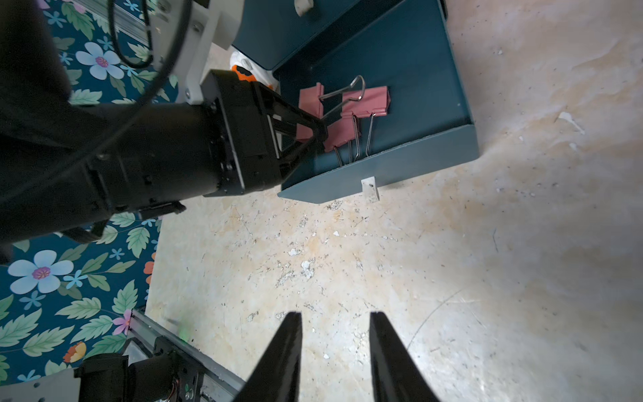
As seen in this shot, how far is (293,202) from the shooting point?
0.312 metres

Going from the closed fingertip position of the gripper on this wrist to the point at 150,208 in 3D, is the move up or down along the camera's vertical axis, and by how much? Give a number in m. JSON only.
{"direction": "up", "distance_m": 0.045}

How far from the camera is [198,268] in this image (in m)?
0.441

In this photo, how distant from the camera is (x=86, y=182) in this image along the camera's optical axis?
0.096 meters

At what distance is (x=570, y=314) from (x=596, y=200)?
70 mm

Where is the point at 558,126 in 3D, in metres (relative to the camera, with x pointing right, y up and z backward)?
(0.165, 0.047, -0.163)

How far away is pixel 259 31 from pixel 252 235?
0.834 feet

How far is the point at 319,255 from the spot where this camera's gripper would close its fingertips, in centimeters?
17.5

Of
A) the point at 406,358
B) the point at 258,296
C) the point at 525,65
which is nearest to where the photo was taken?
the point at 406,358

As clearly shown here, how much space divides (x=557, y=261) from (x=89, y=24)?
1.026 meters

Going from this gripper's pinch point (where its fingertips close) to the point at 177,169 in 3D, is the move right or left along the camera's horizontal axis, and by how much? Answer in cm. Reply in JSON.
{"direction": "left", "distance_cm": 7.9}

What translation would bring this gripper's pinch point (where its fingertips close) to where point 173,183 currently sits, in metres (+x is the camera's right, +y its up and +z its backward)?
(-0.081, 0.057, -0.019)

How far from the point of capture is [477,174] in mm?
188

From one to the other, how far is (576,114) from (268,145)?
213 mm

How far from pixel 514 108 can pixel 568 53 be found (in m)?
0.046

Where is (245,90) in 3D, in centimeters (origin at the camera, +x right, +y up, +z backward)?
(-4.7, 5.4, -12.3)

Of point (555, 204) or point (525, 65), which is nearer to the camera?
point (555, 204)

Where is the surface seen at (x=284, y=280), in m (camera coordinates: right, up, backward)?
(-0.061, -0.104, -0.296)

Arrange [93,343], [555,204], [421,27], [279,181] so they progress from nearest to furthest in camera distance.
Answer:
1. [279,181]
2. [555,204]
3. [421,27]
4. [93,343]

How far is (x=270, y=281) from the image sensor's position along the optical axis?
312mm

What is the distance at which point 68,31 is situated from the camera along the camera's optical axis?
568 millimetres

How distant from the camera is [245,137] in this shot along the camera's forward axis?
121mm

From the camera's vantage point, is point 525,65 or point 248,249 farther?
point 248,249

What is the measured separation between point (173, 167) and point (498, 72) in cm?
24.9

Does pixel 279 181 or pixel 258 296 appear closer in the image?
pixel 279 181

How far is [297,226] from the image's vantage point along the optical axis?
29.8 cm

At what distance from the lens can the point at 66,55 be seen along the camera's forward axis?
56.5cm
